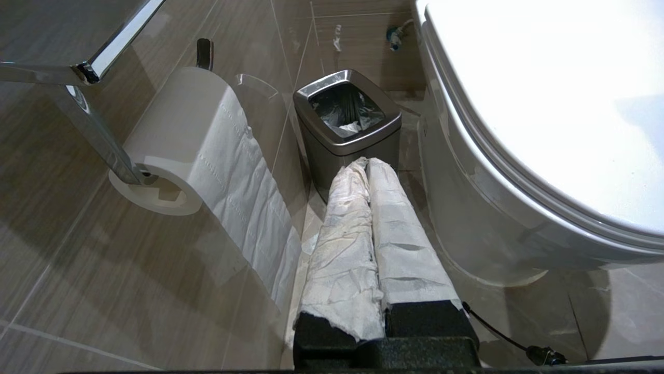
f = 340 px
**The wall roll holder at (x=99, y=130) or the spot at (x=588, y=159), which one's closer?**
the wall roll holder at (x=99, y=130)

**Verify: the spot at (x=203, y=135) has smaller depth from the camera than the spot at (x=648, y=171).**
yes

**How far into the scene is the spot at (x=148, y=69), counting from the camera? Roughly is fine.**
302 mm

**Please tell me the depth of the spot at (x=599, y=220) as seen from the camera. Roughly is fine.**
339 mm

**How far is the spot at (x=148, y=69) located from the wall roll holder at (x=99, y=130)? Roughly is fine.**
161 mm

